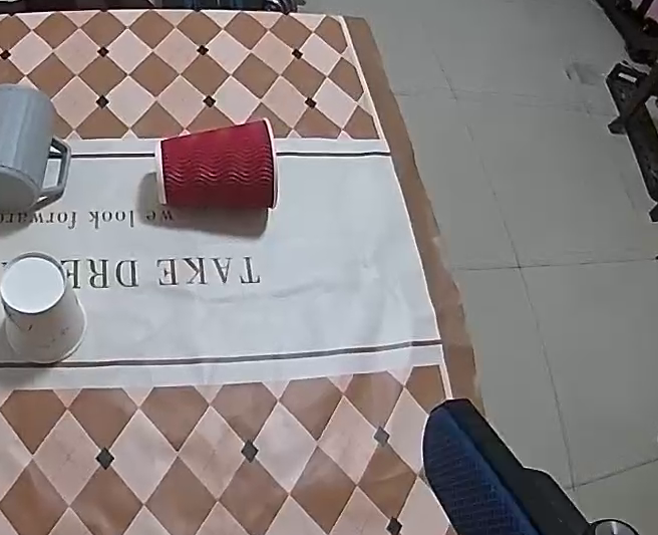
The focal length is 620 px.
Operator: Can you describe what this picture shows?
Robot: A table with a diamond-patterned cloth holds a mug and two cups, with a pale tiled floor beside it and part of a gripper at the lower right.
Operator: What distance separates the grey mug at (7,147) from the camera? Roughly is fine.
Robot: 20 inches.
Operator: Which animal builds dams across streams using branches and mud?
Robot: The beaver
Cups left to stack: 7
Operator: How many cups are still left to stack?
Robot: There are 7 cups left to stack.
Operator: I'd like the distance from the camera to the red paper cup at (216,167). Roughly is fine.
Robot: 22 inches.
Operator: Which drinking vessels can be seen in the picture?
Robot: A grey mug, a red cup and a white cup
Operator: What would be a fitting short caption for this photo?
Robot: Cups on a patterned tablecloth
